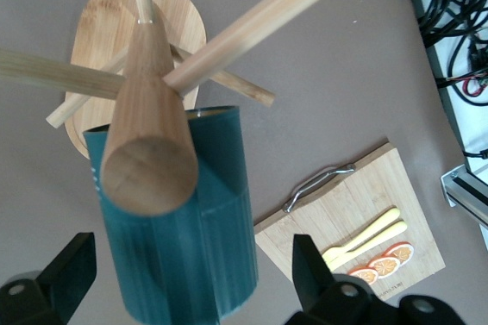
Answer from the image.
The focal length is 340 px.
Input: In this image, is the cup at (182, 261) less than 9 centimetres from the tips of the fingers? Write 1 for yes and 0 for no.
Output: 1
